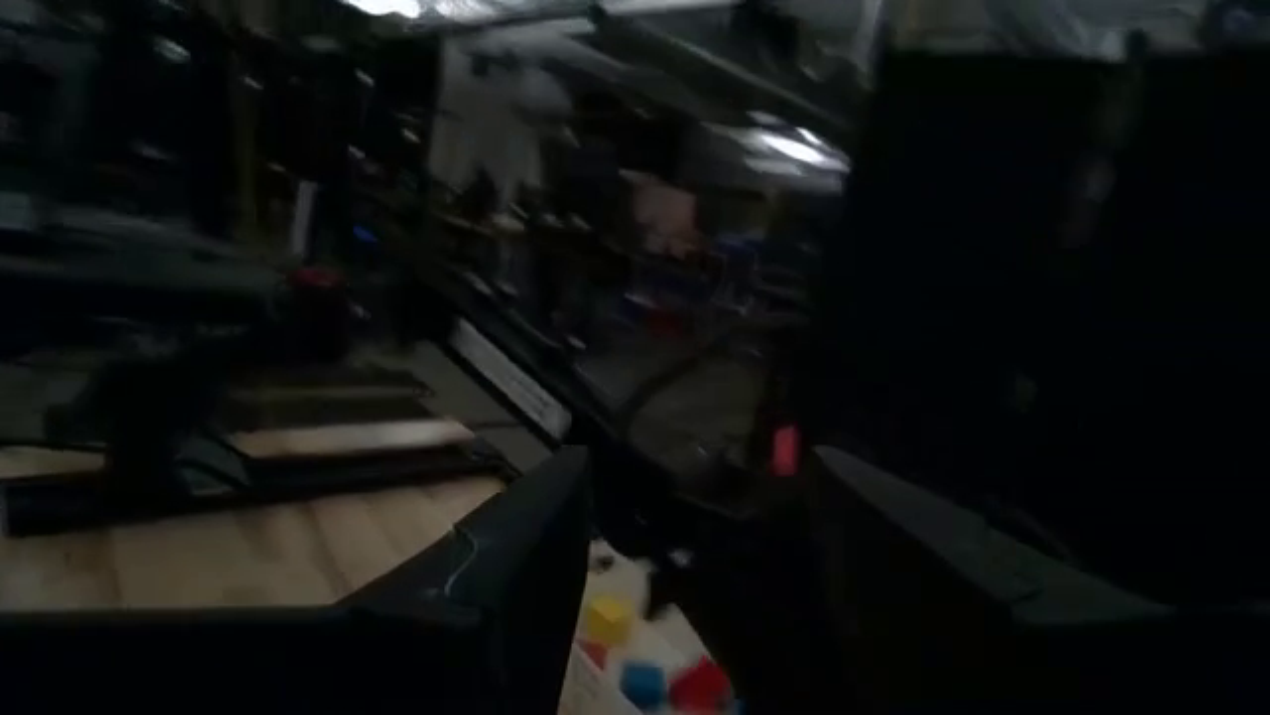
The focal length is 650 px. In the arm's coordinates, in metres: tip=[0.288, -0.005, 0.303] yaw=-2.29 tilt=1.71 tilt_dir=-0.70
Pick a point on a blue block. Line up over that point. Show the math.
Blue block: pixel (641, 674)
Spot straight below the gripper: below the image
Offset right in the image ~ 0.047 m
Offset up in the image ~ 0.318 m
Image right, in the arm's axes = (cos(yaw), sin(yaw)) = (cos(-2.29), sin(-2.29)) = (-0.659, -0.752)
Image up, in the arm's axes = (-sin(yaw), cos(yaw)) = (0.752, -0.659)
Move = offset right * image right + offset up * image up = 0.047 * (-0.659, -0.752) + 0.318 * (0.752, -0.659) = (0.208, -0.245) m
New position = tip + move = (0.288, -0.005) + (0.208, -0.245) = (0.496, -0.250) m
Distance to move = sqrt(0.208**2 + (-0.245)**2) = 0.321 m
Lined up before moving (within 0.02 m)? 0.321 >= 0.02, so no
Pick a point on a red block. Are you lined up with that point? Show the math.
Red block: pixel (699, 686)
Spot straight below the gripper: below the image
Offset right in the image ~ 0.093 m
Offset up in the image ~ 0.321 m
Image right, in the arm's axes = (cos(yaw), sin(yaw)) = (cos(-2.29), sin(-2.29)) = (-0.659, -0.752)
Image up, in the arm's axes = (-sin(yaw), cos(yaw)) = (0.752, -0.659)
Move = offset right * image right + offset up * image up = 0.093 * (-0.659, -0.752) + 0.321 * (0.752, -0.659) = (0.180, -0.281) m
New position = tip + move = (0.288, -0.005) + (0.180, -0.281) = (0.468, -0.286) m
Distance to move = sqrt(0.180**2 + (-0.281)**2) = 0.334 m
Lined up (within 0.02 m)? 0.334 >= 0.02, so no
